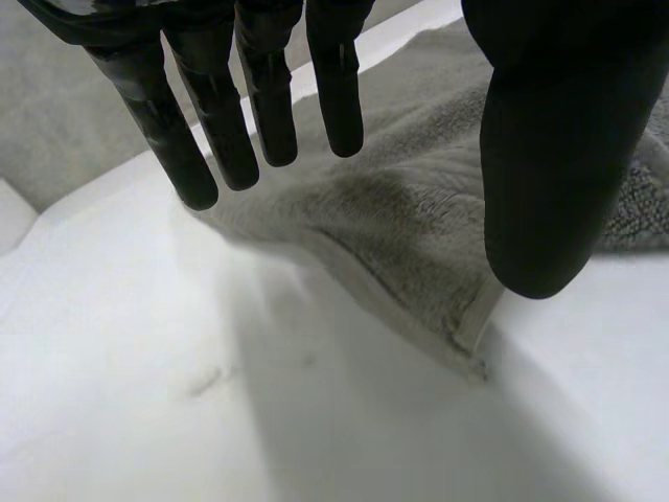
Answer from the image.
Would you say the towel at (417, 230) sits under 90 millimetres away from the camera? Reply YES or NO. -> NO.
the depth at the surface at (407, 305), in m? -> Estimated at 0.177 metres.
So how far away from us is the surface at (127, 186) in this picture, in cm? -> Close to 52.2 centimetres.
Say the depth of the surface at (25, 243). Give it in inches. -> About 20.5 inches.
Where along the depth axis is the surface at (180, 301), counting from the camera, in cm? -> 25.4 centimetres.
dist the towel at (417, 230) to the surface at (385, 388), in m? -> 0.086 metres
